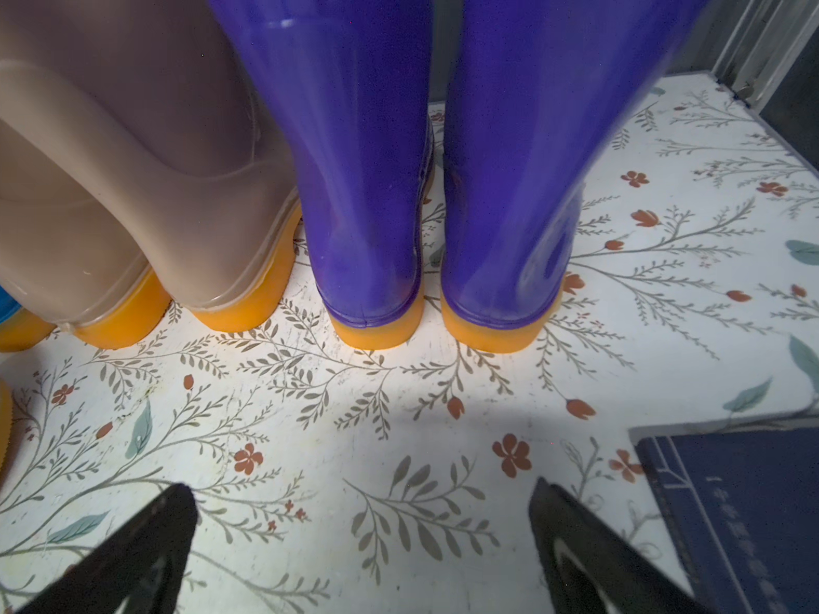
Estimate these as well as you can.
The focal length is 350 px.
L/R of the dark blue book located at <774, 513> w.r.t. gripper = Right.
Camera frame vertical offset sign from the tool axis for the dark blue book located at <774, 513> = Down.
